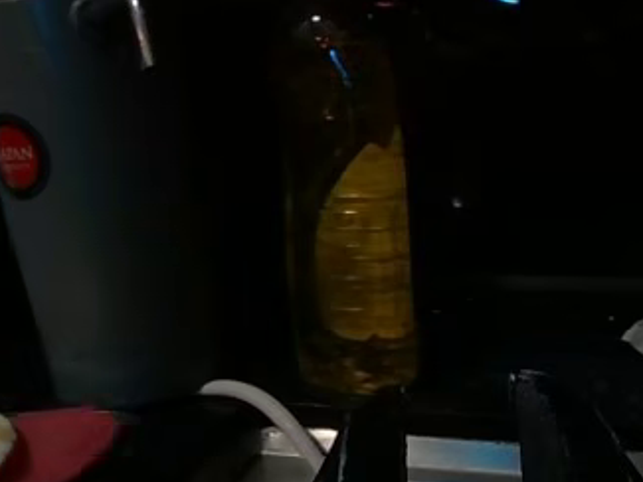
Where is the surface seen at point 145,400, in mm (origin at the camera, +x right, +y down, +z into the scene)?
(-104, 95, 480)

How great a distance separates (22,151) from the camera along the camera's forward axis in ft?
1.486

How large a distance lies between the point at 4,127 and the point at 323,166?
0.574ft

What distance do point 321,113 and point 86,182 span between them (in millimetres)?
135

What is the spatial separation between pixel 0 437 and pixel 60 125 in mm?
167

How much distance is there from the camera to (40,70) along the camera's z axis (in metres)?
0.440

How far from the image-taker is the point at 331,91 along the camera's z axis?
0.447 m

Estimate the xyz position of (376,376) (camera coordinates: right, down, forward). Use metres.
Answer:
(0.034, 0.082, 0.481)

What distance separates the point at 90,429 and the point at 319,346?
0.142 metres

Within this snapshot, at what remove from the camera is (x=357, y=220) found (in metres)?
0.466

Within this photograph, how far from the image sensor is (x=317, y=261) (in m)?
0.485

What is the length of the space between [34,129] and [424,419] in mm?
267

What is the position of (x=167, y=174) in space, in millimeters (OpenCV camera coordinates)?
(-87, -38, 468)

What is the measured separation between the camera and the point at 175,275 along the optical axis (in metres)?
0.477

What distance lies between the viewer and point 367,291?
0.476 metres

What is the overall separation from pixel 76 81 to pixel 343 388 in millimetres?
231

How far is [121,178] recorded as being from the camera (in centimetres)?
45.4

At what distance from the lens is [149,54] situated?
35.3 cm
